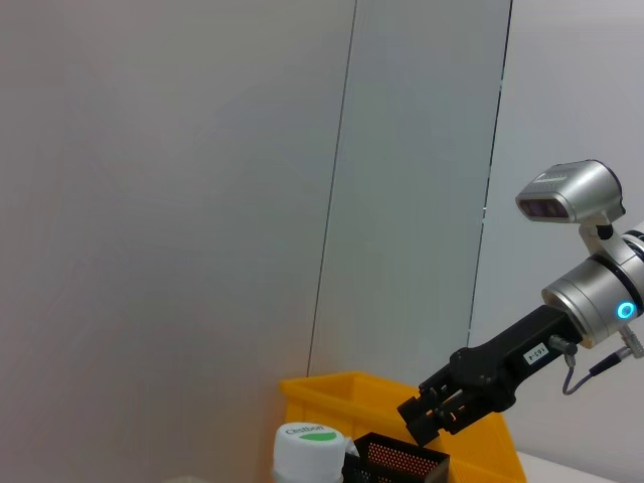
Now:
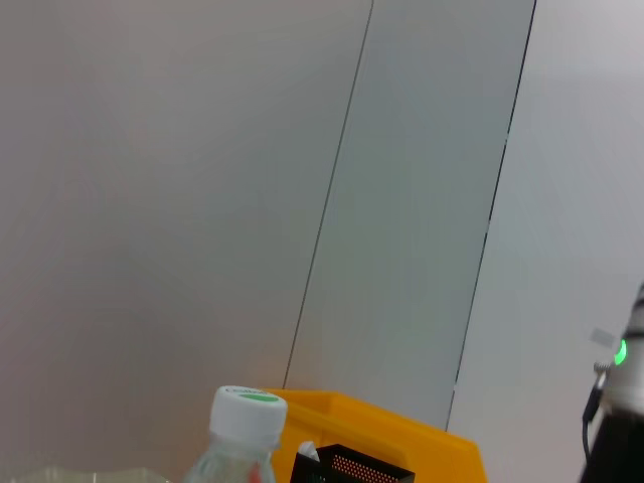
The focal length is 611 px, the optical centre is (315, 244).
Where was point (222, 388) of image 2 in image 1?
[282, 429]
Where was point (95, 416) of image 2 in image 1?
[134, 430]
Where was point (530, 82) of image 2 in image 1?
[519, 37]
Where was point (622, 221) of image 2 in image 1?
[621, 172]
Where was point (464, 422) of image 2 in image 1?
hidden
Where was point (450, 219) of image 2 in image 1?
[451, 187]
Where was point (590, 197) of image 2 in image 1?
[587, 150]
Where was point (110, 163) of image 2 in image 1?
[121, 185]
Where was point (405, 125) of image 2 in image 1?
[400, 99]
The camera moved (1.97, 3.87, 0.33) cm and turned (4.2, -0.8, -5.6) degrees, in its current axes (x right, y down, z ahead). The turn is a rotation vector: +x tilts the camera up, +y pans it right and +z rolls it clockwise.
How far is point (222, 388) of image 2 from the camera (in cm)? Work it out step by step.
Same point in image 1: (282, 429)
Lens distortion: small
Corrected for the turn = (282, 429) rotated by (-4.2, 0.8, 5.6) degrees = (269, 475)
Parallax in y = 475 - 388 = 87 px
Pixels from centre = 475 - 244 = 231 px
Depth = (focal length * move down - pixels from centre * move ahead) / parallax = (611 * 3.87 - 231 * 0.33) / 87 = (2364.57 - 76.23) / 87 = 2288.34 / 87 = 26.3 cm
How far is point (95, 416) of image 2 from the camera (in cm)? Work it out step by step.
Same point in image 1: (134, 430)
Lens distortion: small
Corrected for the turn = (134, 430) rotated by (-4.2, 0.8, 5.6) degrees = (119, 460)
Parallax in y = 460 - 416 = 44 px
Pixels from centre = 460 - 244 = 216 px
Depth = (focal length * move down - pixels from centre * move ahead) / parallax = (611 * 3.87 - 216 * 0.33) / 44 = (2364.57 - 71.28) / 44 = 2293.29 / 44 = 52.1 cm
